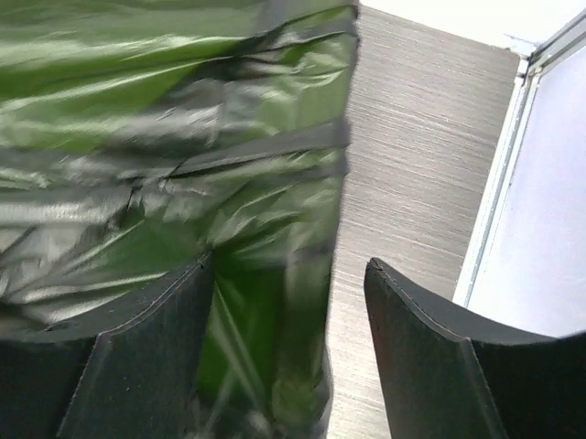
closer to camera: the point at (391, 233) or the point at (176, 363)?

point at (176, 363)

closer to camera: the point at (142, 354) or the point at (450, 273)?

point at (142, 354)

closer to camera: the point at (439, 366) or the point at (440, 63)?

point at (439, 366)

Depth to the point at (455, 49), please. (Unit: cm) Just the number.

54.1

Judging from the image, how far is the point at (176, 363) from the point at (455, 49), in cm? Just the number.

59.9

